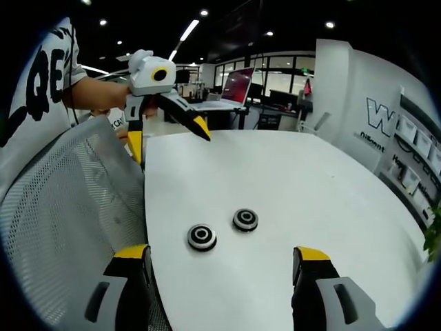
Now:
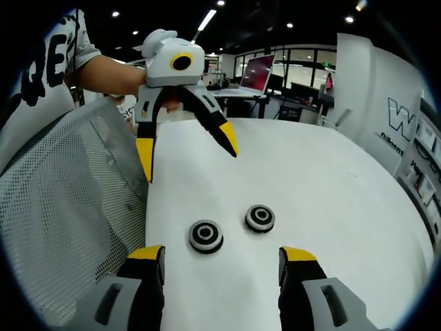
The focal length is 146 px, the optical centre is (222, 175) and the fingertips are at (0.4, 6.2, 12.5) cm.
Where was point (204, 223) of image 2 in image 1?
[200, 226]
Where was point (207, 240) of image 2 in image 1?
[204, 240]
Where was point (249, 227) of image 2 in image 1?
[236, 228]
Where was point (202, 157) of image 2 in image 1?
[188, 169]
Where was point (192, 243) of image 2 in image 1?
[190, 242]
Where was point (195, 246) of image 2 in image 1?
[193, 245]
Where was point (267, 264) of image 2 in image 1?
[255, 260]
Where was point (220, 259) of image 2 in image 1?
[215, 256]
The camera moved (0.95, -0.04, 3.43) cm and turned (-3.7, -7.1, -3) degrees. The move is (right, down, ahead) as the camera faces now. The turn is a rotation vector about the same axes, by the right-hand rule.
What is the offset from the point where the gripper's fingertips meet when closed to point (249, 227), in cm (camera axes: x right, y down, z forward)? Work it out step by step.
Same point in image 1: (236, 228)
Lens distortion: small
Without the rotation = (236, 228) rotated by (3.7, 7.1, 3) degrees = (252, 220)
Shift in y = 220 − 227 = -7 px, too small to triangulate
Depth by eye ≈ 18.8 cm
Right of the camera ≈ 3.6 cm
Down from the camera ≈ 7.1 cm
From the fingertips = (right, down, depth) − fingertips = (3.6, 7.1, 18.8) − (0.4, 6.2, 12.5) = (3.2, 0.9, 6.3) cm
Would closing now pinch that exact spot? no
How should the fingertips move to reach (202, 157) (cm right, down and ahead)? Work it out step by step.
Same point in image 1: (188, 169)
Lens distortion: small
Without the rotation = (188, 169) rotated by (3.7, 7.1, 3) degrees = (207, 158)
Shift in x = 207 − 202 = 5 px, too small to triangulate
Depth by eye ≈ 33.7 cm
Right of the camera = (x − centre x) × depth / focal length = (202 − 222) × 33.7 / 146 = -4.6 cm
Down from the camera = (y − centre y) × depth / focal length = (157 − 175) × 33.7 / 146 = -4.2 cm
From the fingertips = (right, down, depth) − fingertips = (-4.6, -4.2, 33.7) − (0.4, 6.2, 12.5) = (-5.0, -10.4, 21.2) cm
Would closing now pinch that exact spot? no
